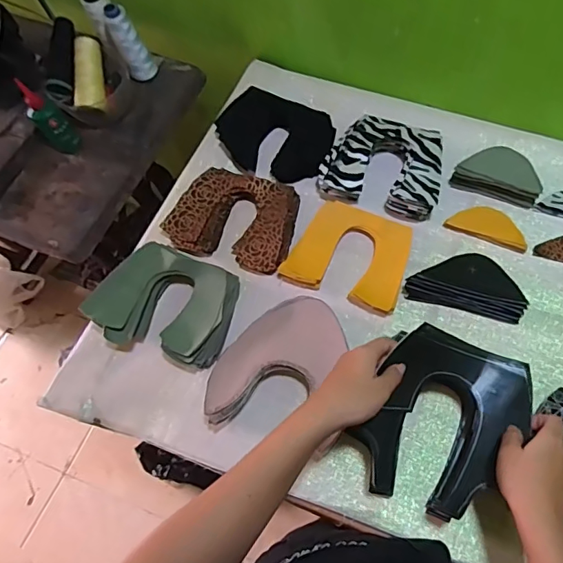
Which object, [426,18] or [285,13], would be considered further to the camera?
[285,13]

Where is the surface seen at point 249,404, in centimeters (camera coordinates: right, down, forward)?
(-3.6, 15.8, 61.7)

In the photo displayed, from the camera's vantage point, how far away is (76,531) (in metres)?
1.354

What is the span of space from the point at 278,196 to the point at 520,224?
341 mm

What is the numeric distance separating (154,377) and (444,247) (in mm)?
421

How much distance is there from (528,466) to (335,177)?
43.8 centimetres

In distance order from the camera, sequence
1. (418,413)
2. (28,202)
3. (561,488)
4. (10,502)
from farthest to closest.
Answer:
(10,502) > (28,202) > (418,413) > (561,488)

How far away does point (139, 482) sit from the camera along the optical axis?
4.421 ft

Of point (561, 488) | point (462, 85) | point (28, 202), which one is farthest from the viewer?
point (28, 202)

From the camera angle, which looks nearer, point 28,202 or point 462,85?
point 462,85

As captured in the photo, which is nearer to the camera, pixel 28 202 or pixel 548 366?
pixel 548 366

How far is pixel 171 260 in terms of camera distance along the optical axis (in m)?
0.659

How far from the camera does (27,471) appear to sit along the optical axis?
4.731 ft

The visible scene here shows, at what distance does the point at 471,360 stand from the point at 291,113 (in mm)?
468

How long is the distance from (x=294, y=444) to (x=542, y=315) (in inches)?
14.60

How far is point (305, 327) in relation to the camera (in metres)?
0.583

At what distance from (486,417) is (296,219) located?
0.384 m

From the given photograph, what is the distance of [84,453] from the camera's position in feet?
4.639

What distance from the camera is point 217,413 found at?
55.9 cm

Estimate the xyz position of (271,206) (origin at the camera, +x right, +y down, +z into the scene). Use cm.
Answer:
(-0.8, -10.3, 70.5)

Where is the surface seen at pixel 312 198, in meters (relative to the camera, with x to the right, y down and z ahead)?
(0.052, -0.120, 0.729)

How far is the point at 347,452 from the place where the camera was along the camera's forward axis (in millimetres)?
555

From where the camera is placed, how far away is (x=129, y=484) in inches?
53.60
